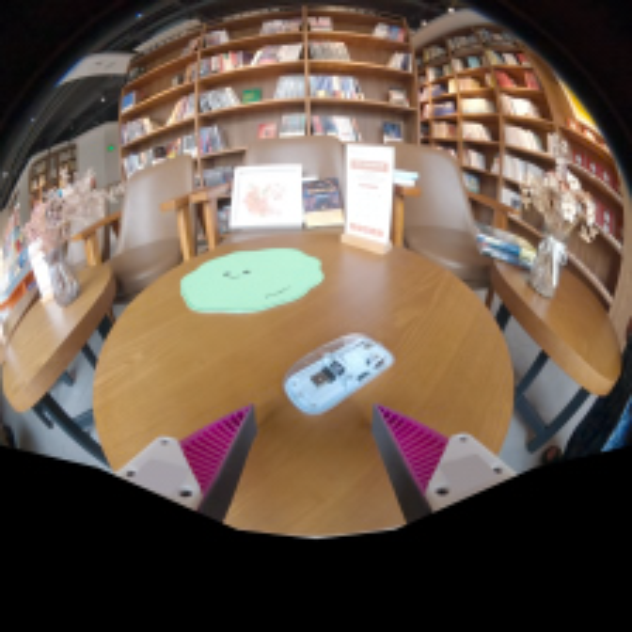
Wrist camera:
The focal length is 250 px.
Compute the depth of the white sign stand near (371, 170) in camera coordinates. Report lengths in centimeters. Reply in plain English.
It's 40.8 cm away.
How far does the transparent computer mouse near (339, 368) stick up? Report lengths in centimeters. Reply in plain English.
It stands 1.9 cm high.
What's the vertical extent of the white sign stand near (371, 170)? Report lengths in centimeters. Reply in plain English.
I'd say 20.7 cm.
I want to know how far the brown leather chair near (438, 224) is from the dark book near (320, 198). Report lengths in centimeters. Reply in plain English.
~58.1 cm
